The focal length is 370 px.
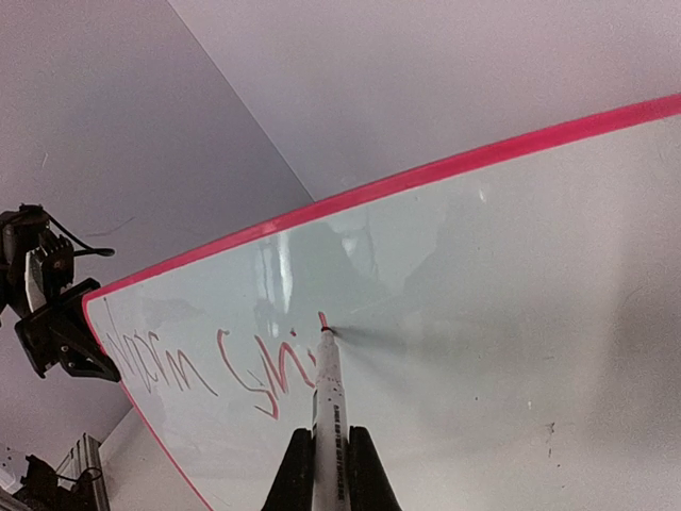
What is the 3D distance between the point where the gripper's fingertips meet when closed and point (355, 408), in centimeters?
6.7

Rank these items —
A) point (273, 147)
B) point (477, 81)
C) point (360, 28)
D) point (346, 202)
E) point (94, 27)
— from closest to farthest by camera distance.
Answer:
point (346, 202) → point (477, 81) → point (360, 28) → point (94, 27) → point (273, 147)

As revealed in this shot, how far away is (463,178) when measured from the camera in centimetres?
10.7

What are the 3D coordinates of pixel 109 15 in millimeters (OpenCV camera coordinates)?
(-429, -463, 507)

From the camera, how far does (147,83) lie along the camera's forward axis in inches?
23.26

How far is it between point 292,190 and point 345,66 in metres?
0.401

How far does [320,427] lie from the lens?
93mm

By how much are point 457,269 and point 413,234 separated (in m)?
0.019

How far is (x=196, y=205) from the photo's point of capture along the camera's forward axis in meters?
0.702

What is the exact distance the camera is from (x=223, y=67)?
652 millimetres

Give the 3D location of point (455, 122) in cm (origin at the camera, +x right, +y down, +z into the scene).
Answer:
(15.1, -16.3, 41.1)

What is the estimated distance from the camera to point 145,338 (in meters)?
0.218

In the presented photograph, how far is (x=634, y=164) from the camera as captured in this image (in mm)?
82

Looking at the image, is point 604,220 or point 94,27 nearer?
point 604,220

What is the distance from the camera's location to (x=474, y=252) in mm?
114

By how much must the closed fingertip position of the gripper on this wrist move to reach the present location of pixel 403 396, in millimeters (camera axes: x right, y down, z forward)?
(28, 8, 51)

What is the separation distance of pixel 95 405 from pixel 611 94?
95.2 cm

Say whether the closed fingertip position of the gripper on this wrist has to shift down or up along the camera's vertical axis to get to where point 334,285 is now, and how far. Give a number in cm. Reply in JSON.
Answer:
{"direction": "up", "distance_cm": 4.0}

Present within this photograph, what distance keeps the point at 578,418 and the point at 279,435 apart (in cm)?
15.4

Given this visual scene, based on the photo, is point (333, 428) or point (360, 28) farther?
point (360, 28)

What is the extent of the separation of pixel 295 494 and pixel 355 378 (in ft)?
0.291

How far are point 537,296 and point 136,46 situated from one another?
760mm

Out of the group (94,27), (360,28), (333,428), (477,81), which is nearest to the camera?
(333,428)

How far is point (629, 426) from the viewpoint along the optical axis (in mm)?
105

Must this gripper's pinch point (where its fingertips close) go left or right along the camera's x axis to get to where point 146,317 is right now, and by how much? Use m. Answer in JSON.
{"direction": "left", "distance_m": 0.119}

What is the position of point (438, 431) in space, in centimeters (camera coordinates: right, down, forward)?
(4.7, 7.7, 14.4)

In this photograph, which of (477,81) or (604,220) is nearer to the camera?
(604,220)
